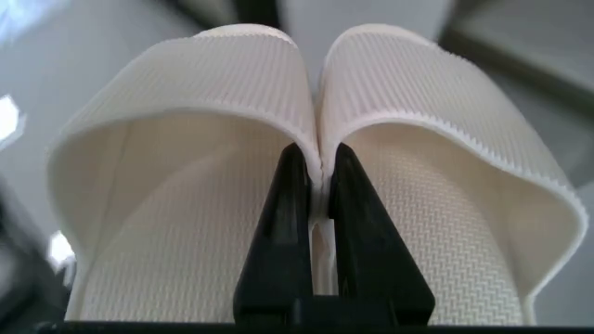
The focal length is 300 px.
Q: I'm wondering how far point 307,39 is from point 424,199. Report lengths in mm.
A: 435 mm.
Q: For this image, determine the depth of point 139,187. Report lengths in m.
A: 0.161 m.
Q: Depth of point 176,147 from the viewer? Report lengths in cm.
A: 16.4 cm.
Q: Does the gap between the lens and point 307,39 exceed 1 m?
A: Nope.
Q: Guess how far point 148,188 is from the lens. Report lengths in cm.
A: 16.4 cm.
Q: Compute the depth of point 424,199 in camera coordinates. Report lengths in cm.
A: 14.9 cm.
